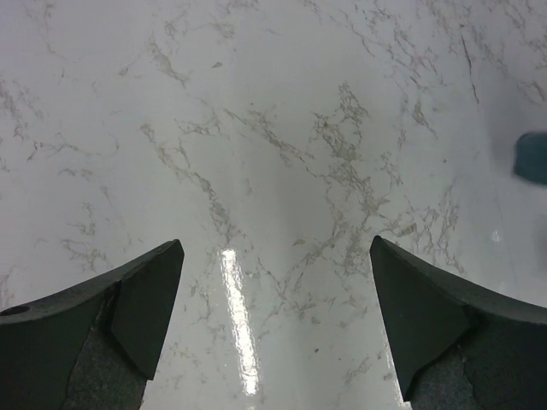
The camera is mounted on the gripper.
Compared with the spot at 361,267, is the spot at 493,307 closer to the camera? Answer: yes
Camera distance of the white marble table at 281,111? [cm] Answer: 39.2 cm
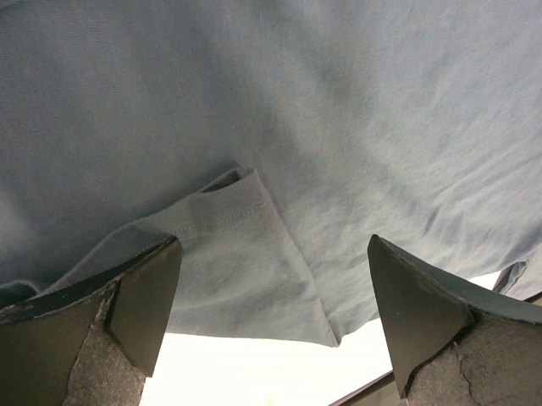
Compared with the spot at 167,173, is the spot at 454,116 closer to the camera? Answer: no
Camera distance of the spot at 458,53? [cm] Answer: 15.4 cm
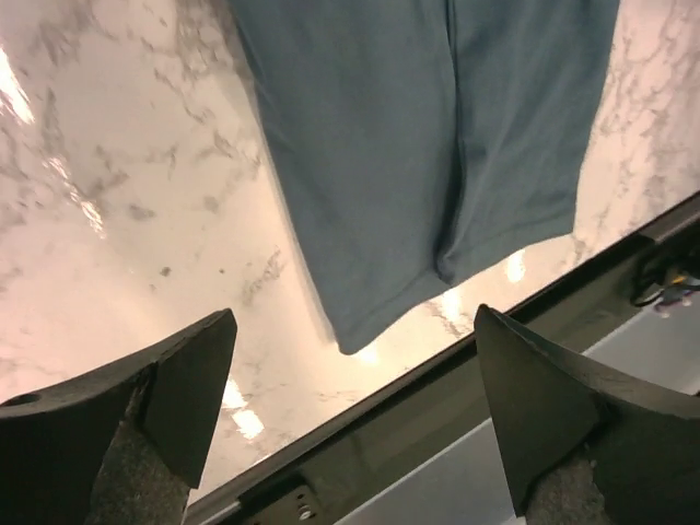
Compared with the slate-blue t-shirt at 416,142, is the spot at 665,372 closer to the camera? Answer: no
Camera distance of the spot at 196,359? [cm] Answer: 11.2 cm
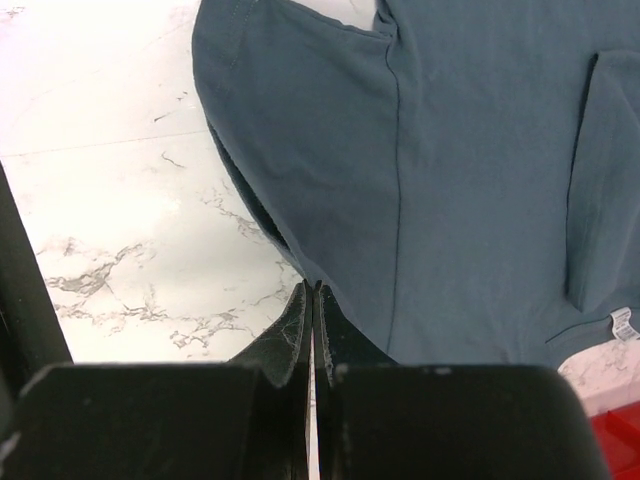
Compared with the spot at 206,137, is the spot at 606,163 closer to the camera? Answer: no
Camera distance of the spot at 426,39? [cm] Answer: 22.6 cm
